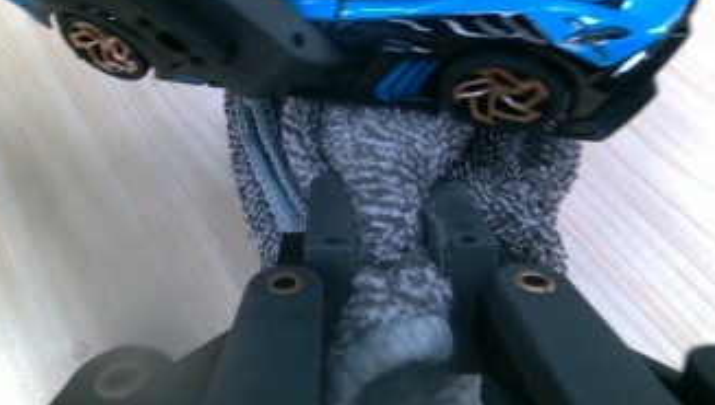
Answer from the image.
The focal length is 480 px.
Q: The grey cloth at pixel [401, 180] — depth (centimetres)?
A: 8.6 centimetres.
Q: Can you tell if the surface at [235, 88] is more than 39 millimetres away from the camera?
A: Yes.
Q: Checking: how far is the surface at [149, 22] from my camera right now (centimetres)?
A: 7.9 centimetres.
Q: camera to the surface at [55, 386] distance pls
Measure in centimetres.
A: 15.8 centimetres.
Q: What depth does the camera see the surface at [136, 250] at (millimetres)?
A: 175 millimetres.
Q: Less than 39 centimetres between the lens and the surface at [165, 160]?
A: Yes.
